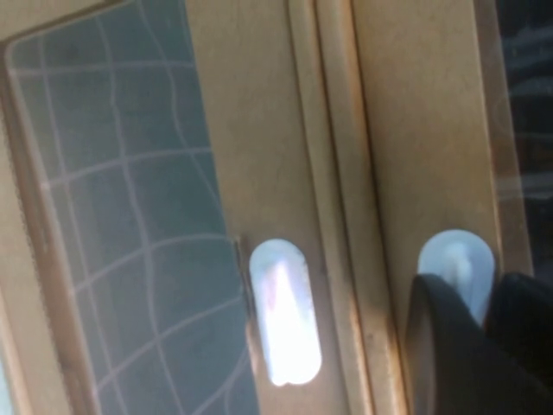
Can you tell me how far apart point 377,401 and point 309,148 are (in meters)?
0.057

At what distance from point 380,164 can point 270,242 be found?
2.9cm

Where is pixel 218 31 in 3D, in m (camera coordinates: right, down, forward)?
(-0.011, -0.039, 0.112)

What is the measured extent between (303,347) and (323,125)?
1.92 inches

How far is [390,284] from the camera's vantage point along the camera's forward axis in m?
0.111

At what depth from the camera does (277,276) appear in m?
0.114

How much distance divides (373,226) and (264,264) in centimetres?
2.5

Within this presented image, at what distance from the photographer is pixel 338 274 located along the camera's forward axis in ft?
0.368

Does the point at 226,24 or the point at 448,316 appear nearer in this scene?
the point at 448,316

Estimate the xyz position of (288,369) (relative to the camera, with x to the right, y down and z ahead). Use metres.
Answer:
(0.004, 0.035, 0.118)

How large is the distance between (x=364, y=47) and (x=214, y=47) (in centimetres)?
3.2

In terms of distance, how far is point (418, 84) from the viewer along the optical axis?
0.341ft

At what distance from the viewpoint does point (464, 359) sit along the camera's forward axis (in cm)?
6.6

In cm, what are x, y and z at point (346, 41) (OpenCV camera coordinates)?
(1.5, -3.4, 10.5)

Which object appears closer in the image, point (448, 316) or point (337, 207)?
point (448, 316)

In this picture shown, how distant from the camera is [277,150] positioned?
11.3 cm

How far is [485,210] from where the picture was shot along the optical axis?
0.104 metres

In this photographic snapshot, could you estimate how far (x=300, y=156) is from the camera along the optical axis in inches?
4.37

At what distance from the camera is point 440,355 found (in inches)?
2.76

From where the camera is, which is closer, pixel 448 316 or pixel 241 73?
pixel 448 316
